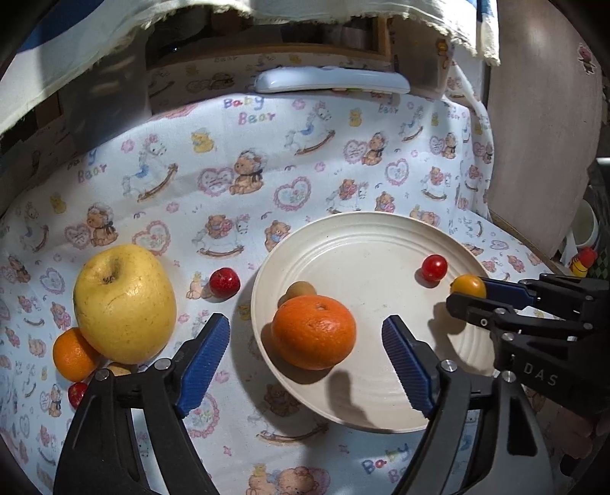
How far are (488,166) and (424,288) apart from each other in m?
0.260

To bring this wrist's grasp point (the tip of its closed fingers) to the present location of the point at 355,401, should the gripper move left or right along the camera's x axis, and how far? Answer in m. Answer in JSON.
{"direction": "right", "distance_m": 0.031}

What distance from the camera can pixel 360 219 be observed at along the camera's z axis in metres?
0.225

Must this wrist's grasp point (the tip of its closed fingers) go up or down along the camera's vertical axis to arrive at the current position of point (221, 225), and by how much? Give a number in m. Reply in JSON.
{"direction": "up", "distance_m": 0.060}

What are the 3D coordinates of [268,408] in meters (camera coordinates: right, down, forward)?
(-0.022, 0.097, 0.122)

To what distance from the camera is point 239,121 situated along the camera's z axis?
145mm

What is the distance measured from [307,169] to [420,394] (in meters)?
0.187

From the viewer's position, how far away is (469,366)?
0.120 meters

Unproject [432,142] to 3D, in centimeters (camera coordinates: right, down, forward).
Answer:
(16.1, -14.0, 23.7)

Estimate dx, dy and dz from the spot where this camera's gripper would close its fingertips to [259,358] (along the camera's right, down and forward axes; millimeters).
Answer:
(-31, 38, 18)

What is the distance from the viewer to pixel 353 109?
0.175 metres

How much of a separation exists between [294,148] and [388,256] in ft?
0.419

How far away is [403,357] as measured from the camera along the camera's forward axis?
0.274 ft

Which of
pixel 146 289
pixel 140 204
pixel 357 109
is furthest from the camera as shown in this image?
pixel 357 109

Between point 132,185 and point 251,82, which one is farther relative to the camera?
point 251,82

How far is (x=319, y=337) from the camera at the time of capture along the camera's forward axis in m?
0.115

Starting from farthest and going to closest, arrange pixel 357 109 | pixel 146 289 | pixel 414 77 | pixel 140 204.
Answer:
pixel 414 77 > pixel 357 109 > pixel 140 204 > pixel 146 289

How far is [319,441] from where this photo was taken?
0.345ft

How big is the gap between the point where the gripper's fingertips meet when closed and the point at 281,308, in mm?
13

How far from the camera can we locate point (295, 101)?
15.3 cm

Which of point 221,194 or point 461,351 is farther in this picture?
point 221,194

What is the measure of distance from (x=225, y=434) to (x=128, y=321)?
92 millimetres

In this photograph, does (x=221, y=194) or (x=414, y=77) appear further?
(x=414, y=77)

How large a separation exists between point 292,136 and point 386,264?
136mm

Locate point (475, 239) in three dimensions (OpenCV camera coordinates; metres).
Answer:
(0.255, -0.021, 0.278)

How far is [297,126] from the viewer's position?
0.547 ft

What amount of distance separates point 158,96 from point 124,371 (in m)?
0.264
